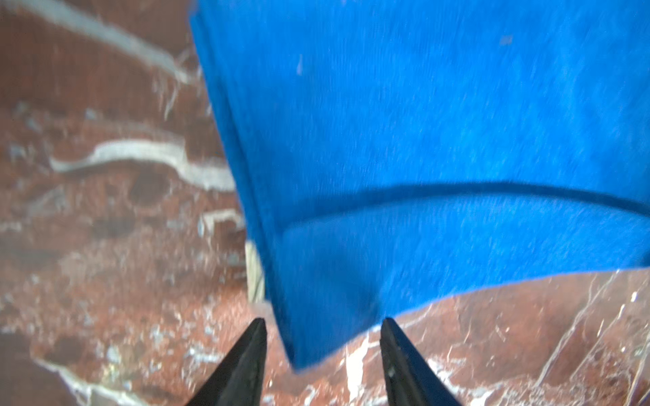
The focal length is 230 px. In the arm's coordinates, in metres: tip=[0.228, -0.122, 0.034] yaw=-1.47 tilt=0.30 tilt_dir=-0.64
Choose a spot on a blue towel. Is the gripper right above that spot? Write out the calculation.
Blue towel: at (421, 140)
Where the gripper would land: (310, 289)
Gap right in the image ≈ 0.049 m
Gap up in the image ≈ 0.072 m
Image right, in the arm's axes = (cos(yaw), sin(yaw)) = (cos(-1.47), sin(-1.47)) = (0.101, -0.995)
Image up, in the arm's axes = (-sin(yaw), cos(yaw)) = (0.995, 0.101)
Move = gap right × image right + gap up × image up = 0.049 × (0.101, -0.995) + 0.072 × (0.995, 0.101) = (0.077, -0.041) m
New position = tip + move = (0.228, -0.122) + (0.077, -0.041) = (0.305, -0.163) m
Distance to move = √(0.077² + (-0.041)²) = 0.087 m
Lined up (within 0.02 m)? 0.087 ≥ 0.02, so no
